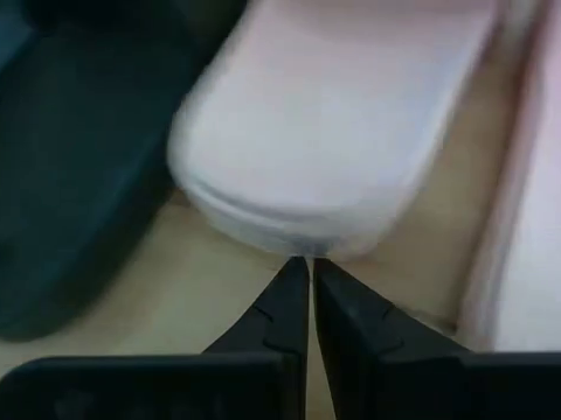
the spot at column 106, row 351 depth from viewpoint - 14.0 centimeters
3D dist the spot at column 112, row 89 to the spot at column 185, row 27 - 3.8 centimeters
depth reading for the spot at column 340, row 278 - 8.9 centimeters
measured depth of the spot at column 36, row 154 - 14.8 centimeters
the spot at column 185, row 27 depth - 15.1 centimeters
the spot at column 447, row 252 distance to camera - 13.3 centimeters
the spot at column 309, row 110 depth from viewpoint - 13.3 centimeters
